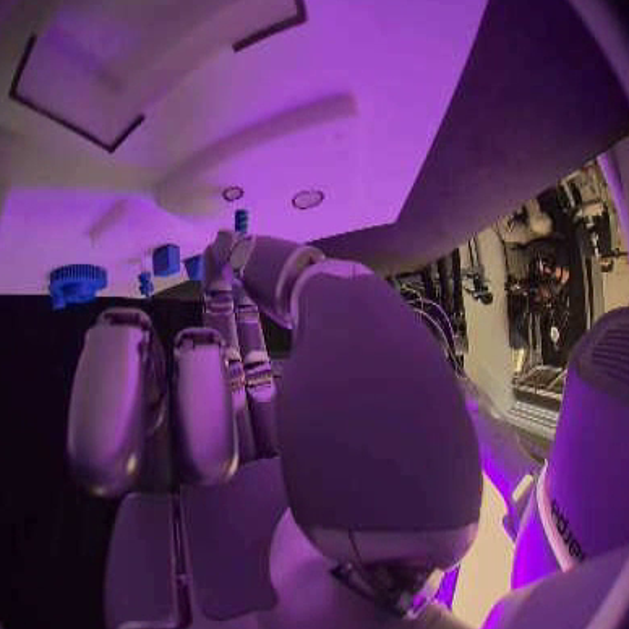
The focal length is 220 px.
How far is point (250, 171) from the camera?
102 mm

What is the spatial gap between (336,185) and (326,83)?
72 millimetres

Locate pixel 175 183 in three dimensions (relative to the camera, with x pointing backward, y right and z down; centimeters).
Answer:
(-9.5, -7.2, -5.7)

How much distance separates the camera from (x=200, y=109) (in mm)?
65

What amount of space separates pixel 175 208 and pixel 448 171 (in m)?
0.198

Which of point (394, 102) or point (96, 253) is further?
point (96, 253)

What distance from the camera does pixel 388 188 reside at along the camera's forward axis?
0.532ft

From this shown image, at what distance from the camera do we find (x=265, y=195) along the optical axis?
0.420 ft

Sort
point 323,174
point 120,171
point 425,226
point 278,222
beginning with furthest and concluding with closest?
point 425,226, point 278,222, point 323,174, point 120,171

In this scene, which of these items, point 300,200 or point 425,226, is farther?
point 425,226

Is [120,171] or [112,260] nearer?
[120,171]

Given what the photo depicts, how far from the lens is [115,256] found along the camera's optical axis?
14.2 cm

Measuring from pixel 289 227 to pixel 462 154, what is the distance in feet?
0.486

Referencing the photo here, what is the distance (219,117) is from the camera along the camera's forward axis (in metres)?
0.072

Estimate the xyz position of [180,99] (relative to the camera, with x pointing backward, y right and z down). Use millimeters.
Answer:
(-57, -47, -64)

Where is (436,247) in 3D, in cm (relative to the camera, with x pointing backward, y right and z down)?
(-39.0, 23.9, -10.6)

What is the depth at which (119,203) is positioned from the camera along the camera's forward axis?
0.090 metres

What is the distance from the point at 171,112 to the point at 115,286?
24.5 centimetres

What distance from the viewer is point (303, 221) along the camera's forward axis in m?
0.183

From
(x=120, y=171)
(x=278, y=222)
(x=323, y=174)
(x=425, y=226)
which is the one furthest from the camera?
(x=425, y=226)

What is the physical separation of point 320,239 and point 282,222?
0.268 feet

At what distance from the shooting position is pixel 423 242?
1.133ft

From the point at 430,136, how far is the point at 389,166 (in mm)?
32
